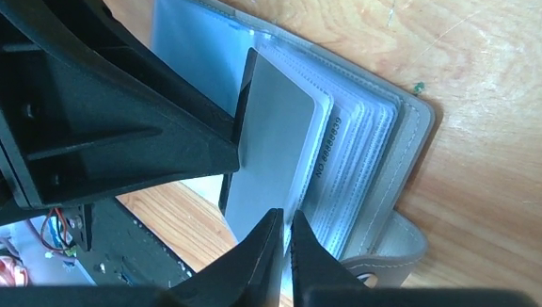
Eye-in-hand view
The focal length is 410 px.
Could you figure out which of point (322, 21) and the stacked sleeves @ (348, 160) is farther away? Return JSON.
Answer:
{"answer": "point (322, 21)"}
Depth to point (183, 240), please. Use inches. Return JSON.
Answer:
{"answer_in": 10.9}
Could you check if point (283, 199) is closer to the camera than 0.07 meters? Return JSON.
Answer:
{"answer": false}
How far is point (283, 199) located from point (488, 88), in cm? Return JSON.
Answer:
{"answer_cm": 8.1}
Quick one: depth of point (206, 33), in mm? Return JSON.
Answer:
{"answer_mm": 187}
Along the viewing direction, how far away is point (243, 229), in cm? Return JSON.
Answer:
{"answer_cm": 18.6}
